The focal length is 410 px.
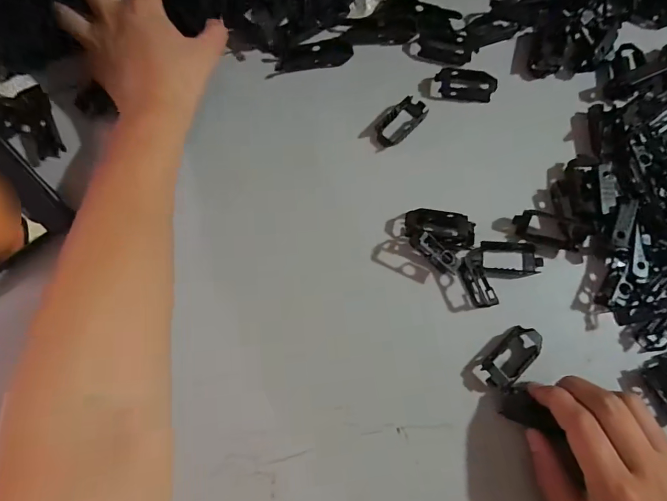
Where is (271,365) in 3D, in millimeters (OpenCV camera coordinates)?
(-48, 90, 321)

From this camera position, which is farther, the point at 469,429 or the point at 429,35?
the point at 429,35

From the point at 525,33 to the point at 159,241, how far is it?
358mm

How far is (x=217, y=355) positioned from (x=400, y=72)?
280mm

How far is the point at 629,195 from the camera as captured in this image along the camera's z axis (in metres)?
0.308

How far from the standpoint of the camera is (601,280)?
1.010ft

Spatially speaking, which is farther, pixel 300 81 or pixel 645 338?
pixel 300 81

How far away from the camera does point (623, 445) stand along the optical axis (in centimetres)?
23.1

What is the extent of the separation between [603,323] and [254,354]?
0.264m

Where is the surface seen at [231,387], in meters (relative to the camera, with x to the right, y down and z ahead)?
(-0.077, 0.103, 0.306)

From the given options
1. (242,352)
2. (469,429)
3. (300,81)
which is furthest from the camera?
(300,81)

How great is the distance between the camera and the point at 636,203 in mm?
303

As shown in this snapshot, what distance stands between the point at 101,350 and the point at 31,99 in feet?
0.867

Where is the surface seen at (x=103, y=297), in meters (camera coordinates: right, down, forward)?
(-0.117, 0.024, 0.207)

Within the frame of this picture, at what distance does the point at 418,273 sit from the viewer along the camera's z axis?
0.310 m

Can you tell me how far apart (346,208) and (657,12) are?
0.329 meters

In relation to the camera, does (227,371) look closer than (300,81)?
Yes

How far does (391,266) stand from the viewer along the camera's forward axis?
12.26 inches

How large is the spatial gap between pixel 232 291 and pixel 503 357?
0.211 meters

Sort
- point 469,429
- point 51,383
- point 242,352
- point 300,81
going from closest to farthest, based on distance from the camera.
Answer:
1. point 51,383
2. point 469,429
3. point 242,352
4. point 300,81

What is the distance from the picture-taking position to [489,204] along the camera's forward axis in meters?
0.735

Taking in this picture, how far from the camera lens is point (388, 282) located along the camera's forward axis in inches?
13.28

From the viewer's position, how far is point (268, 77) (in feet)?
1.149
